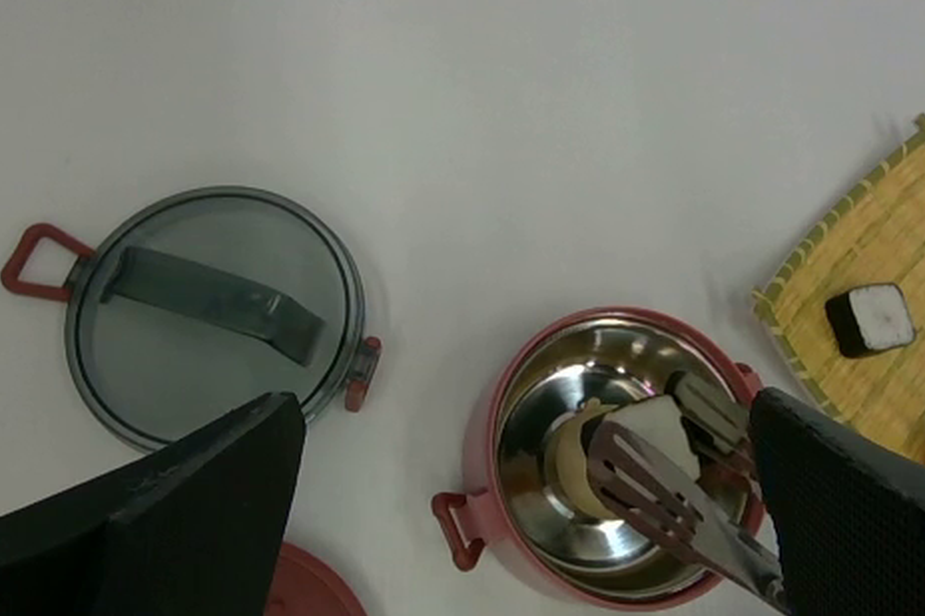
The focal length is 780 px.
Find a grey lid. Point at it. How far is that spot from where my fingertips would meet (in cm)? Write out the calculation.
Where the fingertips would meet: pixel (519, 410), depth ≈ 14.9 cm
Grey lid: pixel (218, 300), depth ≈ 34.7 cm
Ahead = object depth - fingertip depth = 34.7 - 14.9 = 19.8 cm
Right of the fingertips ≈ -13.3 cm
Down from the fingertips ≈ -2.4 cm
Straight-line distance = √(ahead² + right² + down²) = √(19.8² + (-13.3)² + (-2.4)²) = 24.0 cm
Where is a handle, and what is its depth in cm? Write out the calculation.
Position in the image: (10, 278)
Edges: (29, 297), (63, 231)
Span in pixels = √((63 - 29)² + (297 - 231)²) = 74 px
Real span ≈ 3.7 cm
Depth = focal length × real span / span in pixels = 780 × 3.7 / 74 = 39.0 cm
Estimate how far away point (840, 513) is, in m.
0.107
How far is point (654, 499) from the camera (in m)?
0.302
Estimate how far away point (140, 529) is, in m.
0.090
